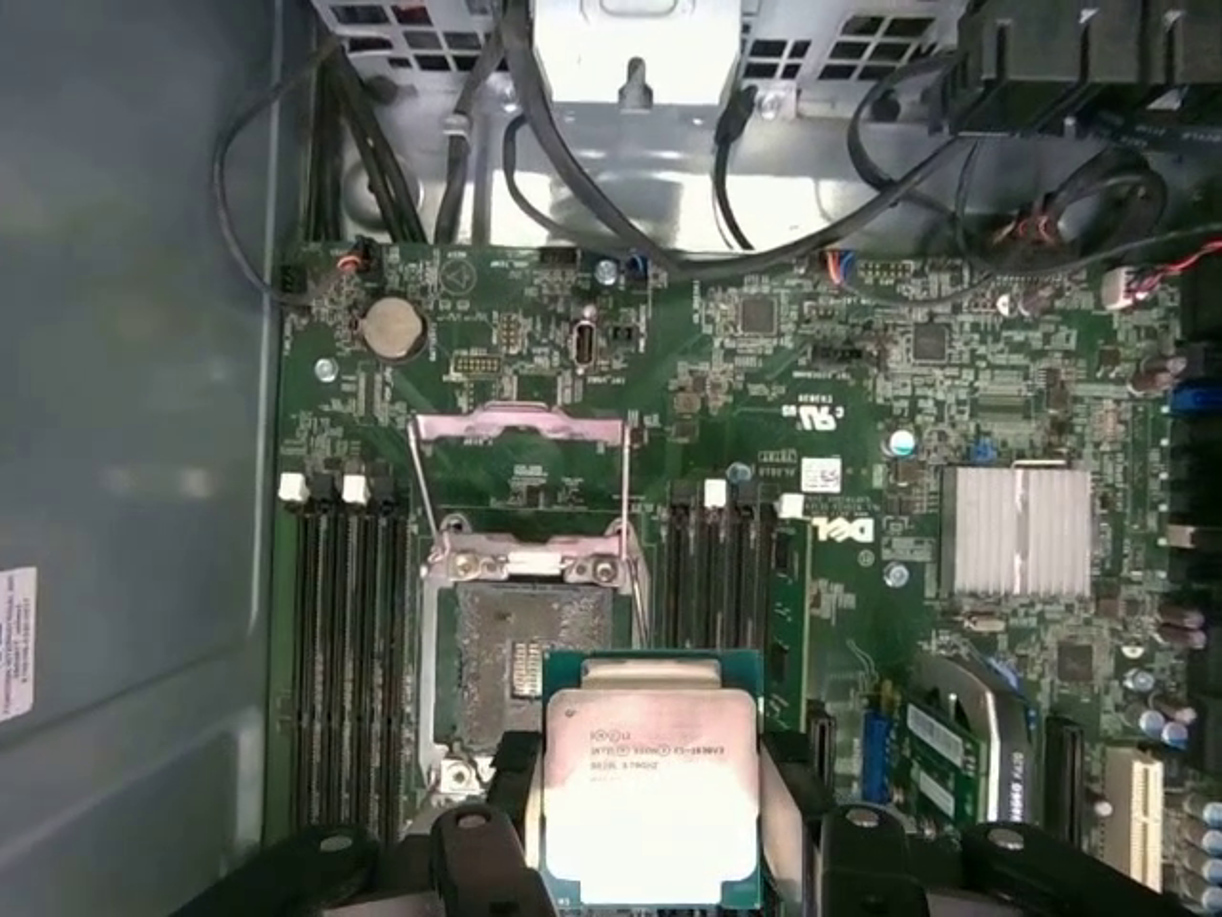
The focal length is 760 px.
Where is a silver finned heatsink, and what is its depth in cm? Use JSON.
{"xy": [1020, 524], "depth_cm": 24.1}
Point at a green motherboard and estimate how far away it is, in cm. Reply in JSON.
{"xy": [799, 419], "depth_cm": 25.4}
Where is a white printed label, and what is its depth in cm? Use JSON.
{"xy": [821, 472], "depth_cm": 25.4}
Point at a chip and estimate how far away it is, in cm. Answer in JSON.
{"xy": [930, 339], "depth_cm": 25.4}
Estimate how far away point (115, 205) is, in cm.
17.1
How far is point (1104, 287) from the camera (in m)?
0.252
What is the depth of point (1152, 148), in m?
0.184
